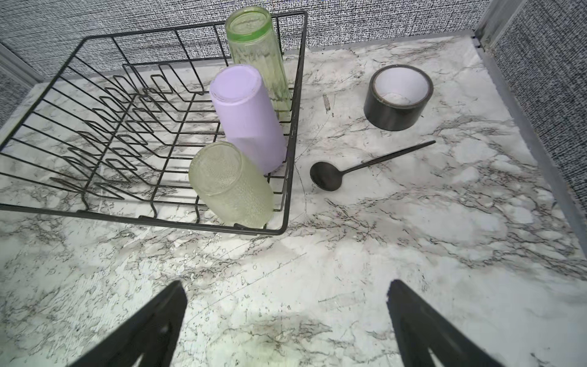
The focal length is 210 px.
Suppose the lilac cup is moved to where the black tape roll now sits. Which way does it go in the image, right or left?
right
If this photo were printed on thin paper and viewed from the back against a light, which side would the black tape roll be on, left or right?
left
Would a gripper starting at the right edge of the image have less or more risk of hitting the handle than one at the left edge?
more
To close up the packing gap between the gripper and the handle, which direction should the handle be pushed, as seen from the camera, left or right?
left
